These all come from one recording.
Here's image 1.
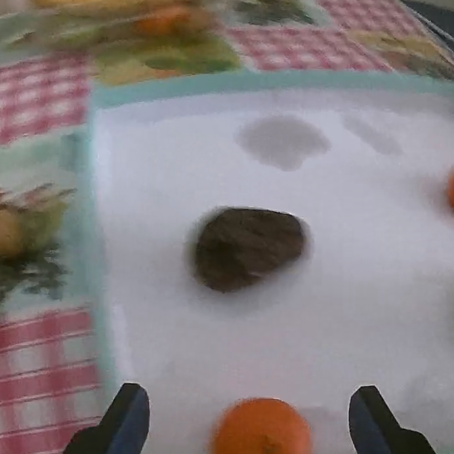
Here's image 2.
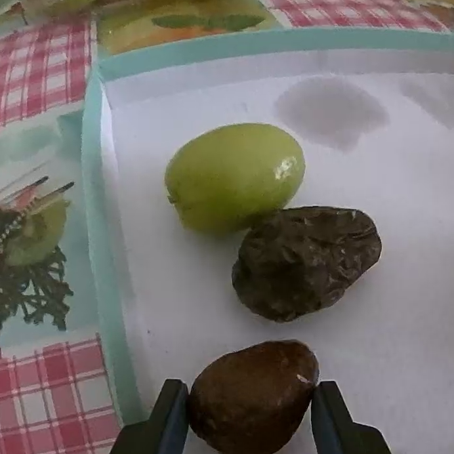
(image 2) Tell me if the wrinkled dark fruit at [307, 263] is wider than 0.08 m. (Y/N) N
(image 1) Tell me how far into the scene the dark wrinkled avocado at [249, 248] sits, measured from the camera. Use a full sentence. As far as I can tell, the dark wrinkled avocado at [249, 248] is 0.166 m from the camera.
